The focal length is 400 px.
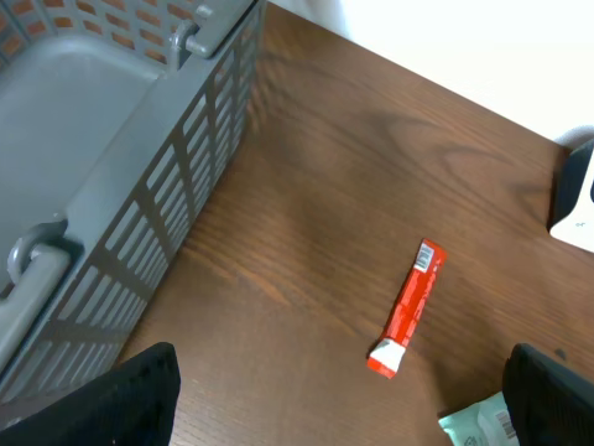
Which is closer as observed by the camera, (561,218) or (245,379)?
(245,379)

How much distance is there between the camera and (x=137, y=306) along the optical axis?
0.325 metres

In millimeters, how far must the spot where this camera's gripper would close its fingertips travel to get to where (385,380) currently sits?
339

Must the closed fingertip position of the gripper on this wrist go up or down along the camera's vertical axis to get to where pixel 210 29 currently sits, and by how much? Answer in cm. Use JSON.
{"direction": "up", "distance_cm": 11.6}

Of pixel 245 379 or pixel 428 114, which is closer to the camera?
pixel 245 379

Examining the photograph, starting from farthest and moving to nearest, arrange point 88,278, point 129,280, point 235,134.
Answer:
point 235,134, point 129,280, point 88,278

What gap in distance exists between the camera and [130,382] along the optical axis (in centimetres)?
8.2

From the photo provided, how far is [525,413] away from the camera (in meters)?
0.081

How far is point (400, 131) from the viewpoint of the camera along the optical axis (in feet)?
1.635

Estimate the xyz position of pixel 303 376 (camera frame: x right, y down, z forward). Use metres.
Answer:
(0.008, 0.150, 0.394)

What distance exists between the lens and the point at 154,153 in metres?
0.156

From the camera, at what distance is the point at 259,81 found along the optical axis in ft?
1.639

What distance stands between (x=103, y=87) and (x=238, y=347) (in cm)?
30.8

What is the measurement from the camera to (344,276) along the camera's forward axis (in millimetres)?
430

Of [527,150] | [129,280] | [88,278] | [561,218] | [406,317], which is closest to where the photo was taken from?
[88,278]

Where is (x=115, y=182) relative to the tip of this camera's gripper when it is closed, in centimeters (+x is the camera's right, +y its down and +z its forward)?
(-7.2, -4.8, 5.4)

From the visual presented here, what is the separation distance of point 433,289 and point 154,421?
15.38 inches

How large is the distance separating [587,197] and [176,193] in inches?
17.04

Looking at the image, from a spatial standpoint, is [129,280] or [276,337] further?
[276,337]

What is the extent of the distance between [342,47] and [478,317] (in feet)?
1.253

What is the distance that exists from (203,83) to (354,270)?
11.87 inches

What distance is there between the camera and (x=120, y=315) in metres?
0.285

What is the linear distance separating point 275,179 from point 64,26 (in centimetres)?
26.0

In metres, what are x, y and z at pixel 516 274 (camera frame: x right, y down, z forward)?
(0.260, 0.061, 0.451)

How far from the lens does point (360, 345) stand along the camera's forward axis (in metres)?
0.408

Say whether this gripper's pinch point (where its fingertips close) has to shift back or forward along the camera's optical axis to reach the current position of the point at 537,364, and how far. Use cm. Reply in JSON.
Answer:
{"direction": "back", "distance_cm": 1.9}

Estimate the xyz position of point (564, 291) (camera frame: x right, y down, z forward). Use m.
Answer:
(0.322, 0.083, 0.450)
